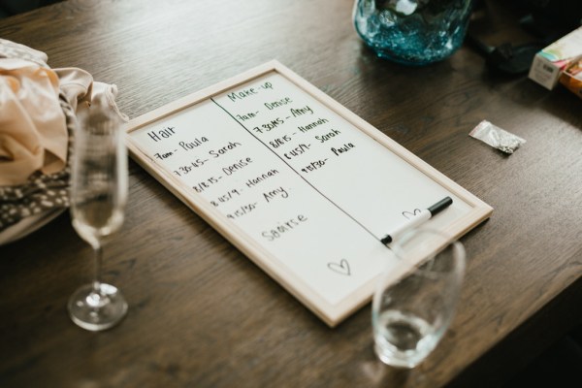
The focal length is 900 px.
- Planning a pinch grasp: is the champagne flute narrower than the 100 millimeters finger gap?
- Yes.
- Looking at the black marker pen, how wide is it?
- It measures about 13 millimeters.
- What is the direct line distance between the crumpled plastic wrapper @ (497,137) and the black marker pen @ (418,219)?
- Straight line: 259 millimeters.
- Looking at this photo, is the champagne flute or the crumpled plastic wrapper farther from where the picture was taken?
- The crumpled plastic wrapper is more distant.
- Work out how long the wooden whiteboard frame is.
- Somewhere around 442 millimeters.
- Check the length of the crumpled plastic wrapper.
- Somewhere around 72 millimeters.
